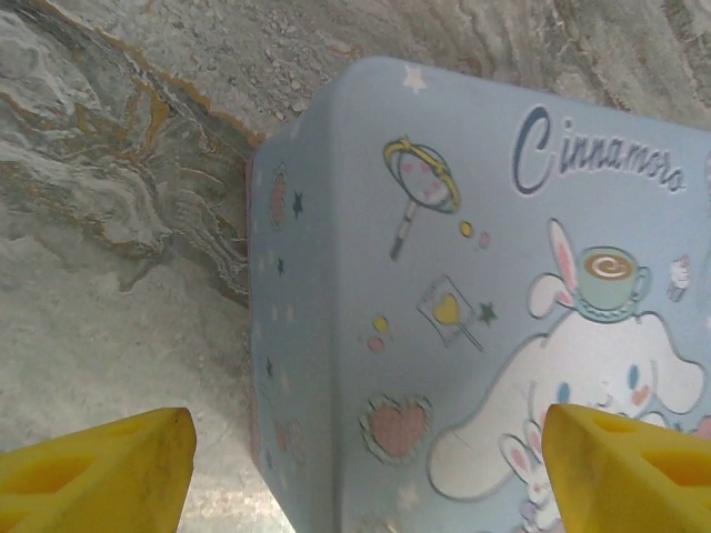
Give the depth of the point at (103,223) relative to the camera. Report lengths in cm. Answer in a sentence.
=> I'd estimate 13.1 cm.
Could you tell me how far apart the point at (456,111) and the point at (311,200) really are? Report lengths in cm. Tell me briefly.
=> About 3.7 cm, straight-line.
Depth estimate for the point at (311,200), please. Report lengths in cm. Tell me briefly.
=> Somewhere near 9.2 cm.
Depth reading at the point at (396,459)? Report lengths in cm. Answer in a sentence.
=> I'd estimate 8.9 cm.
How far is the point at (396,459) from the point at (103,223)? Report lengths in cm. Answer in a sentence.
=> I get 10.8 cm.
